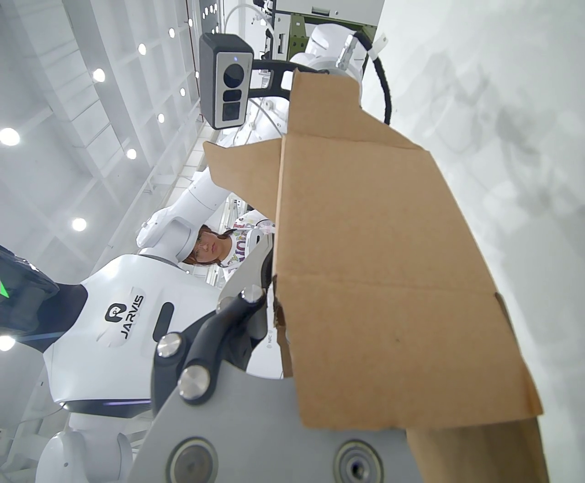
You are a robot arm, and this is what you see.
Question: what depth is point (101, 128) at
[cm] Just the number.
Answer: 398.4

Question: farther from camera: point (88, 234) than point (205, 308)? Yes or no?
Answer: yes

Question: What's the distance from my viewpoint to point (498, 326), in cm? Just the number.
Answer: 6.1

Question: what depth is point (80, 142) at
[cm] Just the number.
Answer: 363.7

